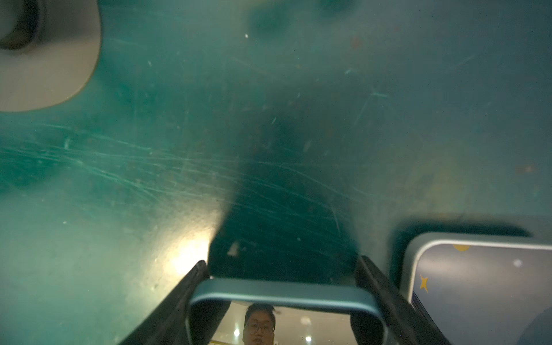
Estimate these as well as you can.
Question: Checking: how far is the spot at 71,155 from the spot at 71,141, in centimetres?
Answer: I'd say 0.7 cm.

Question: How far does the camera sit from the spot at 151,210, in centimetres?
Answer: Around 9.6 cm.

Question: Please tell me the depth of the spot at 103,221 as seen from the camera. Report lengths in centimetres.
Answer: Maybe 9.8 cm.

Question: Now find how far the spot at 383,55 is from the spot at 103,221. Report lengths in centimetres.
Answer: About 15.3 cm.

